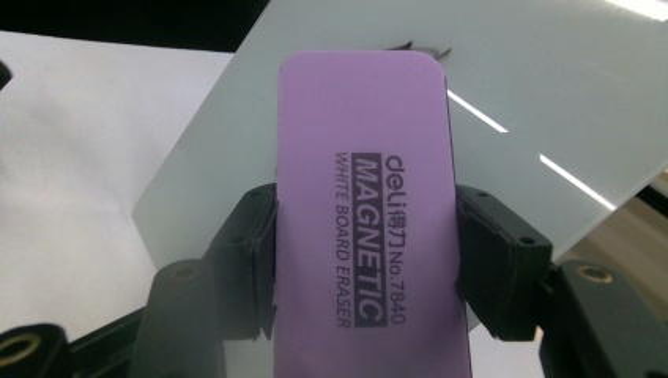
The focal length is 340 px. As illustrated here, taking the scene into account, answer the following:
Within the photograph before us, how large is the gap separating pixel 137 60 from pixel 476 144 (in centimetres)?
44.8

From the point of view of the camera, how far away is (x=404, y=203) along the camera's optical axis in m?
0.089

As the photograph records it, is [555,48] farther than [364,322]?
Yes

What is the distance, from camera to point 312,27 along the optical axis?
208 millimetres

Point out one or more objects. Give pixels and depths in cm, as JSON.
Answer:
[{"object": "whiteboard", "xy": [550, 101], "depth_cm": 15.1}]

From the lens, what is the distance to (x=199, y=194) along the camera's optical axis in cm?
23.7

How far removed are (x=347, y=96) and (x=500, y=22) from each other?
11.6cm

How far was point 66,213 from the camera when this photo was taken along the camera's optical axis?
0.254m

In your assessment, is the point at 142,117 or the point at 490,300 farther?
the point at 142,117

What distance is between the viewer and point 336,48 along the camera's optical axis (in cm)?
19.9

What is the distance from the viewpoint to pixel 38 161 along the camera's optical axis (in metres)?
0.275

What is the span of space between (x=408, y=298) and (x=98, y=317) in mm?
216

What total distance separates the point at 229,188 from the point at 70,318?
0.123 meters

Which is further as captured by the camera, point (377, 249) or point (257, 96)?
point (257, 96)

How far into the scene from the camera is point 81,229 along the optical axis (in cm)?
24.9

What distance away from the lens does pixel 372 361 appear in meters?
0.084

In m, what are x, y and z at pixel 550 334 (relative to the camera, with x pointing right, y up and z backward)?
(0.043, -0.029, -0.067)

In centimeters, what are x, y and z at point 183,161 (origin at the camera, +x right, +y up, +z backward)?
(-10.9, 2.0, -25.0)
